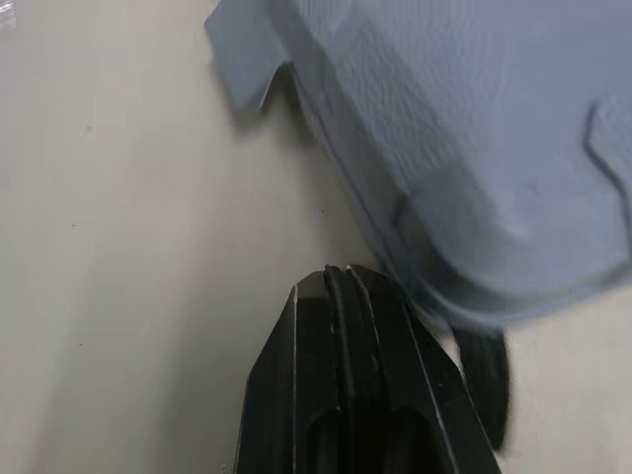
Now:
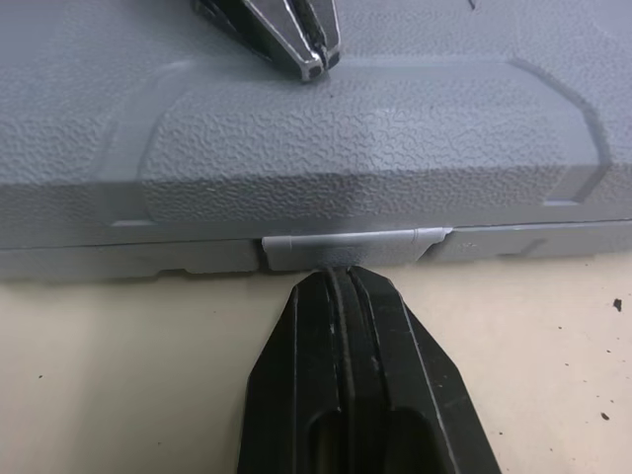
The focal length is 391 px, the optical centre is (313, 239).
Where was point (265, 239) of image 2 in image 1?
moved
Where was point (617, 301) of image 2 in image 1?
out of view
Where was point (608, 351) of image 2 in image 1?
out of view
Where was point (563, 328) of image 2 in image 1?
out of view
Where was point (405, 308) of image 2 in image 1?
on the gripper
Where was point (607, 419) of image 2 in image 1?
out of view
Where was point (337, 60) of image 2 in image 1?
out of view
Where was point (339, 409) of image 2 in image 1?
on the gripper
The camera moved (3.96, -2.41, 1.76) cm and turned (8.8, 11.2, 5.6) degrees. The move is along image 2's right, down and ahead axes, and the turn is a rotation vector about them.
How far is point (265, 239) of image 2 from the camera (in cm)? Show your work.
Match in image 1: it moved, so can't triangulate
Estimated depth ≈ 8.0 cm
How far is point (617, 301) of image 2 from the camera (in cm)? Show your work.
Match in image 1: out of view, so can't triangulate
Estimated depth ≈ 10.4 cm
